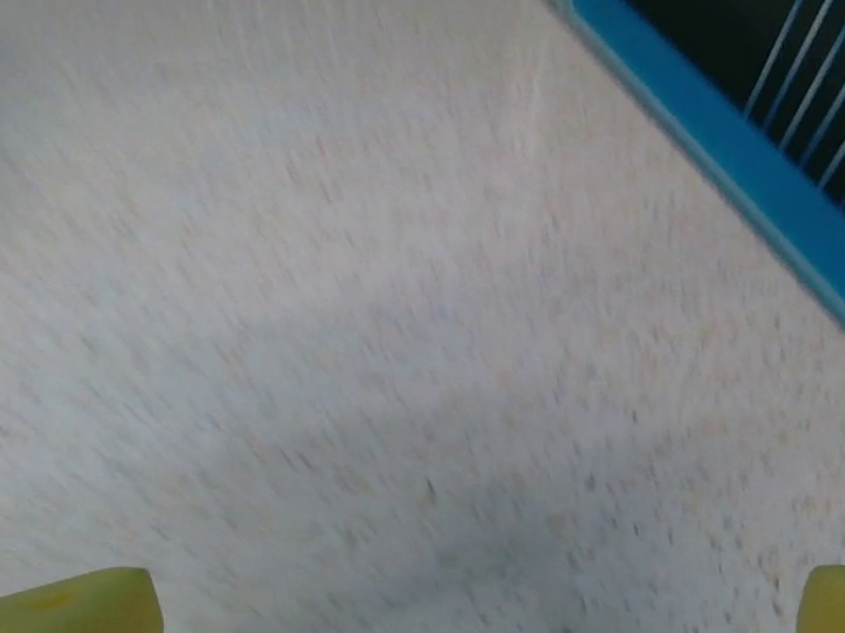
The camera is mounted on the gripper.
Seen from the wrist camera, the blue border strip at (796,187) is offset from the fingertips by 7.2 in to the right.
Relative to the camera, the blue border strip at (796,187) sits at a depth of 14.3 in.
